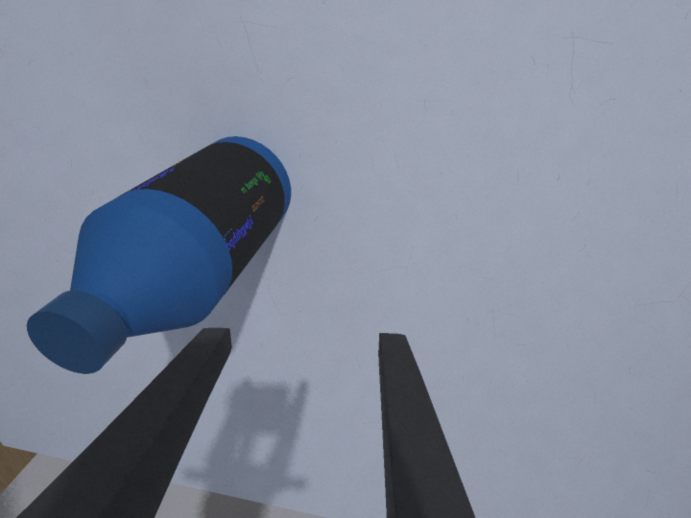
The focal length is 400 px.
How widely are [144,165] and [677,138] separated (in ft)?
1.102

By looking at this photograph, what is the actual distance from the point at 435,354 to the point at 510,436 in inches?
4.64

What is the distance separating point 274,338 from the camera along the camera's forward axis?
0.355 m

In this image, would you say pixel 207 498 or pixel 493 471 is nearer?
pixel 493 471

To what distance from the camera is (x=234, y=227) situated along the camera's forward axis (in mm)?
200

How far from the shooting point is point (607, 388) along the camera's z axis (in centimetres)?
31.5

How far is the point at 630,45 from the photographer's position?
0.662 ft

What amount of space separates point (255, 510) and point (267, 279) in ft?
1.429

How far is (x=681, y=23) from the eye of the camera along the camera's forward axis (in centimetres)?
19.4

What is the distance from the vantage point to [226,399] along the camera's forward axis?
41.4 centimetres

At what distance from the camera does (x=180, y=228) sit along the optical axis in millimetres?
170

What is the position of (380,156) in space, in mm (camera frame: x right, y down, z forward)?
(22, -65, 254)

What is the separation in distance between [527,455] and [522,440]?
0.021 meters

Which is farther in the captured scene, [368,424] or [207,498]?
[207,498]

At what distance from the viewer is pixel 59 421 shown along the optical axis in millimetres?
501

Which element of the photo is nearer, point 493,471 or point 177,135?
point 177,135

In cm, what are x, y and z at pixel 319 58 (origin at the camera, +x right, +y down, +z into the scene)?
(-1.5, -11.6, 23.2)

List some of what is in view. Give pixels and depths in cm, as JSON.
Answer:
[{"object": "bottle", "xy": [163, 252], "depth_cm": 16.5}]
